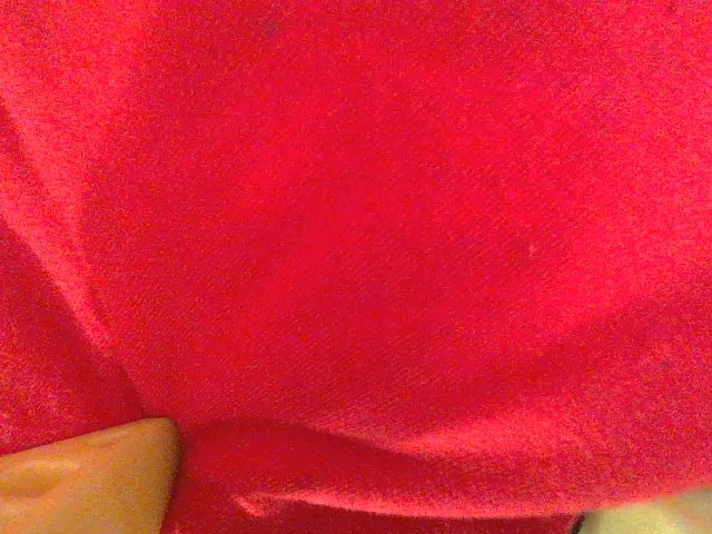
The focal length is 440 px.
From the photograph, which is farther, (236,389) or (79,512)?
(236,389)

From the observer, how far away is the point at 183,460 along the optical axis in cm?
9.0

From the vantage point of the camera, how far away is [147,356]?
9.1cm

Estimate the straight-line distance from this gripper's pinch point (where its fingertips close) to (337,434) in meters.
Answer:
0.010

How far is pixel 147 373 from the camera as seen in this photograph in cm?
9.2

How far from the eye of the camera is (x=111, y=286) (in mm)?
92

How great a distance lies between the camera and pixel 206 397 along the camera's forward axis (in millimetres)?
88

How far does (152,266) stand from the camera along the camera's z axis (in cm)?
8.9

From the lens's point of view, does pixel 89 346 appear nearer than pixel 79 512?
No

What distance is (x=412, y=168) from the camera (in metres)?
0.079

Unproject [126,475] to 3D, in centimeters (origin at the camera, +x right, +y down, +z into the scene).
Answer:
(-3.9, 3.6, 7.6)

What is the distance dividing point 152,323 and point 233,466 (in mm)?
33

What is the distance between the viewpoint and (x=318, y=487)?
0.268 ft

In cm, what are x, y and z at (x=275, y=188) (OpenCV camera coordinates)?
(-1.4, -1.5, 8.4)

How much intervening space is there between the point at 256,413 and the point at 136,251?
0.041m

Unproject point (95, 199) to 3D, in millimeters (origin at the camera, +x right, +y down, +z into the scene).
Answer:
(-54, -14, 92)

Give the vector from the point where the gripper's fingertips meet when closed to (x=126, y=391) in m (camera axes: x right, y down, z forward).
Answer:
(-0.050, -0.008, 0.001)

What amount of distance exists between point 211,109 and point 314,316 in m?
0.045

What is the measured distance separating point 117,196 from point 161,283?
21 millimetres

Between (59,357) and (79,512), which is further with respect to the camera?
(59,357)

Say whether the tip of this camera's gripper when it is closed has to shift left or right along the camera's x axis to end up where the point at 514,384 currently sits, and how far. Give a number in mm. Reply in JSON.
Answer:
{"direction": "right", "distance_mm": 27}

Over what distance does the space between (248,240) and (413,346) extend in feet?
0.121

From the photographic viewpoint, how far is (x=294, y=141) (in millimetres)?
83

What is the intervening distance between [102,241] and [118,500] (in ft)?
0.164
